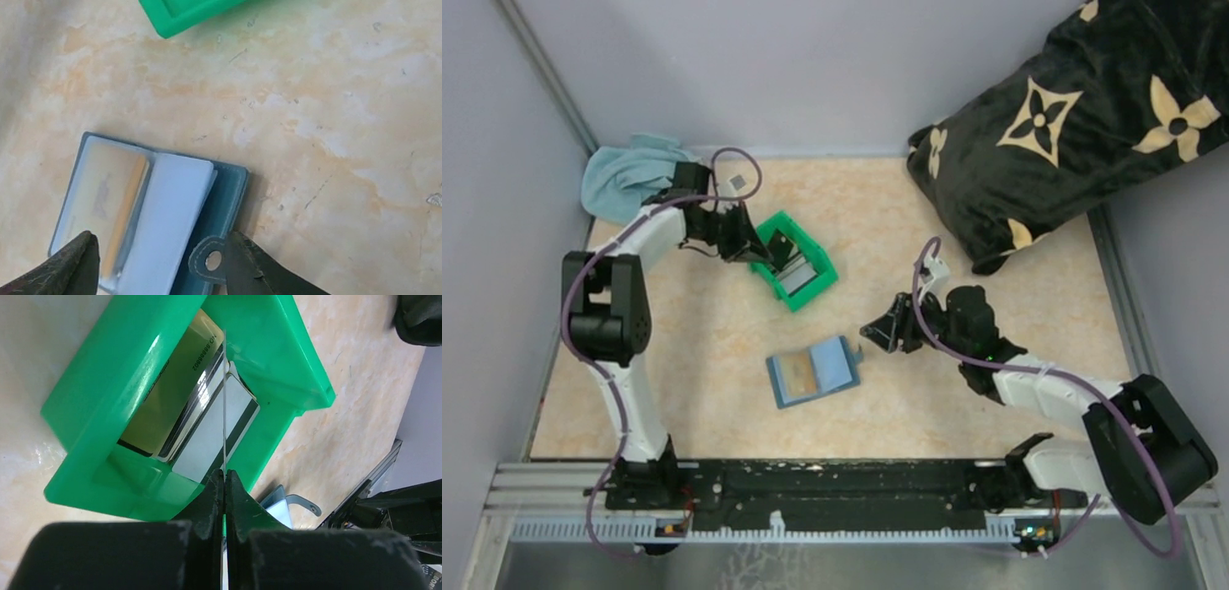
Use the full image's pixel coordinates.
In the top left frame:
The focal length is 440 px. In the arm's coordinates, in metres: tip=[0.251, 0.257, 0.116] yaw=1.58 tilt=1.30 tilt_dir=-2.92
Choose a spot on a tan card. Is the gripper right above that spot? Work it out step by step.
Tan card: at (125, 210)
Spot straight below the gripper: (288, 277)
Offset right in the image ~ -0.104 m
Offset up in the image ~ 0.051 m
Image right, in the arm's axes = (cos(yaw), sin(yaw)) = (cos(1.58), sin(1.58)) = (-0.009, 1.000)
Image up, in the arm's axes = (-sin(yaw), cos(yaw)) = (-1.000, -0.009)
Move = offset right * image right + offset up * image up = -0.104 * (-0.009, 1.000) + 0.051 * (-1.000, -0.009) = (-0.050, -0.104) m
Goal = tip + move = (0.251, 0.257) + (-0.050, -0.104) = (0.201, 0.153) m
Distance to move = sqrt((-0.050)**2 + (-0.104)**2) = 0.115 m
Lined up (within 0.02 m)? 0.115 >= 0.02, so no
